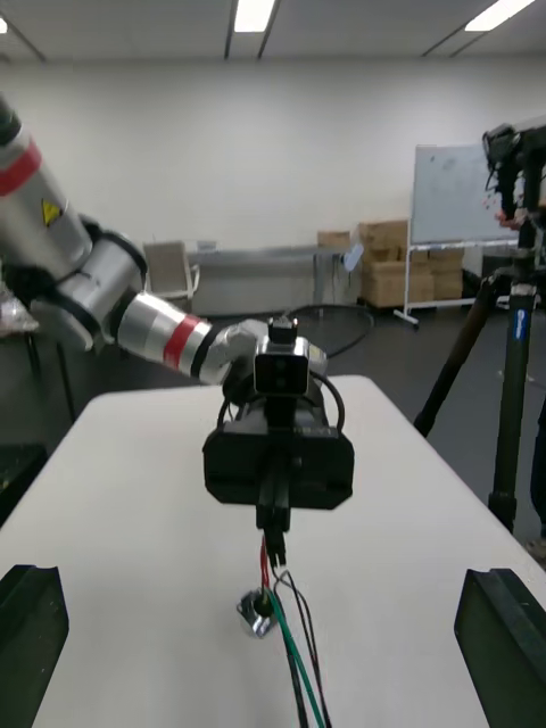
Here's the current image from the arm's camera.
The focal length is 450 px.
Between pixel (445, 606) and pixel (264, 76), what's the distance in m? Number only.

5.24

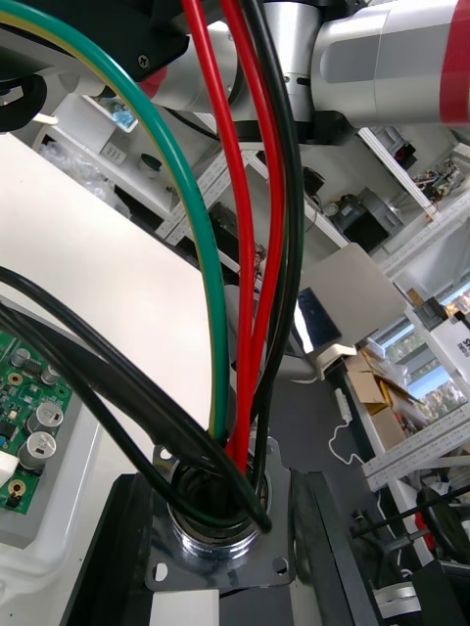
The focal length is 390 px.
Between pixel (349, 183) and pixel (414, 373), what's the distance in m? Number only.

1.45

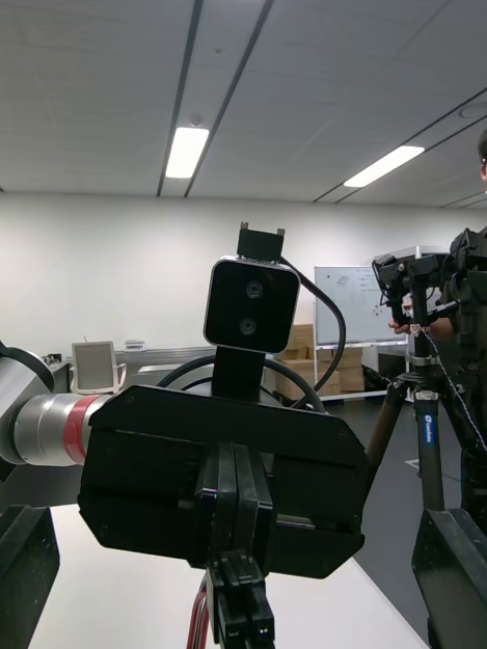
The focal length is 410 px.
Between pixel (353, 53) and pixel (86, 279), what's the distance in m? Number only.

3.54

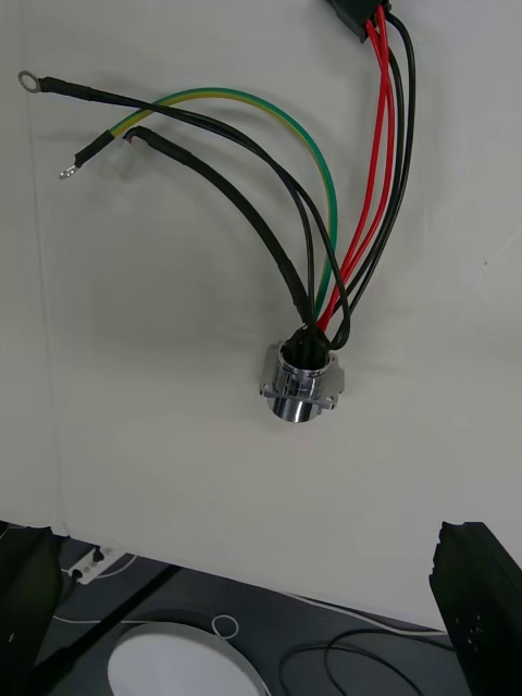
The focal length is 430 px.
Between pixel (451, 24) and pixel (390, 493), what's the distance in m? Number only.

0.19

